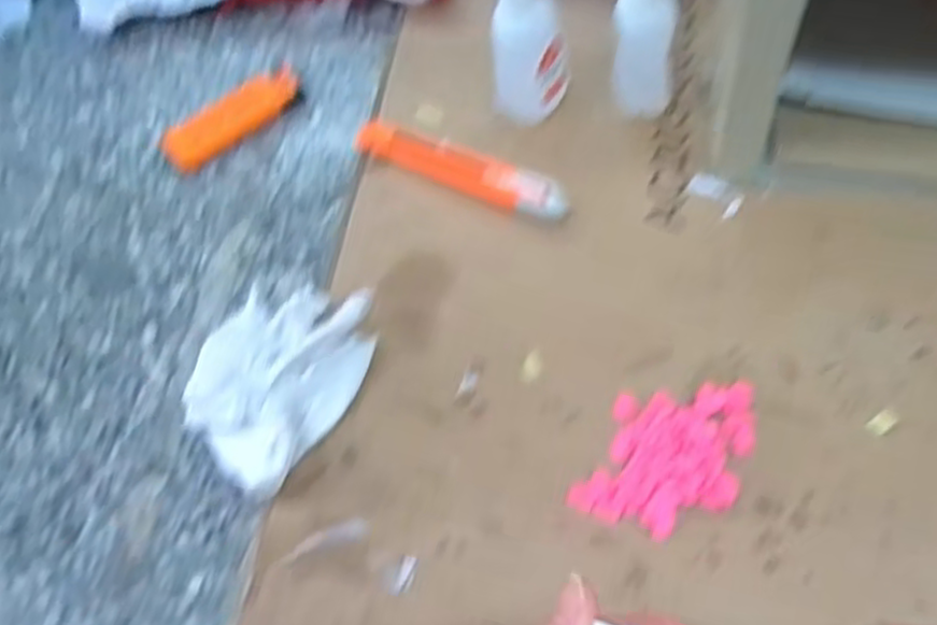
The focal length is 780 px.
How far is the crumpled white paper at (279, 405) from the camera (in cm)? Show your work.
Edge pixels: (368, 290), (216, 465)
Physical span ≈ 10.4 cm
Apparent span = √((368 − 216)² + (465 − 290)²) = 232 px
Depth = focal length × physical span / apparent span = 780 × 10.4 / 232 = 35.0 cm
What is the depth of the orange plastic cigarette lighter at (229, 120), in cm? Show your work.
Edge pixels: (165, 159), (299, 78)
Physical span ≈ 8.7 cm
Apparent span = √((299 − 165)² + (159 − 78)²) = 157 px
Depth = focal length × physical span / apparent span = 780 × 8.7 / 157 = 43.2 cm
